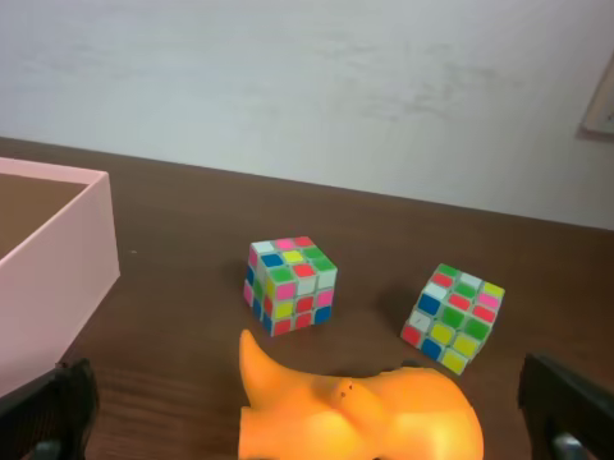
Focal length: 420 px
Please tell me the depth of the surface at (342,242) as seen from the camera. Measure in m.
0.483 meters
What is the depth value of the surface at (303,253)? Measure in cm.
34.8 centimeters
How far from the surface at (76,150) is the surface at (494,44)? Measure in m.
0.594 meters
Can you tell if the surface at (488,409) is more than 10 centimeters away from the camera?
Yes
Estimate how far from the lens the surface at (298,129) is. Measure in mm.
590 millimeters
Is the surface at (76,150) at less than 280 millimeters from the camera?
No
